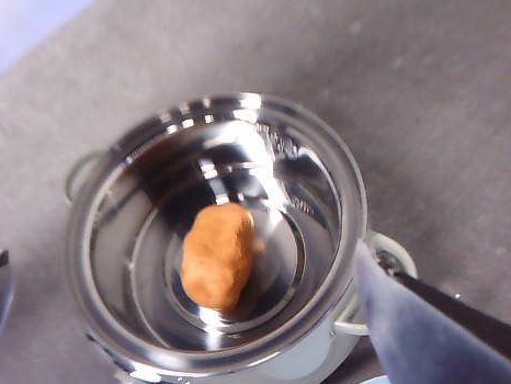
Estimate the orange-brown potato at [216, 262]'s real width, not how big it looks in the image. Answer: 5 cm
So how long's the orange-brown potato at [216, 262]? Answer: 8 cm
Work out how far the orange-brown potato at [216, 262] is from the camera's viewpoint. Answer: 39 cm
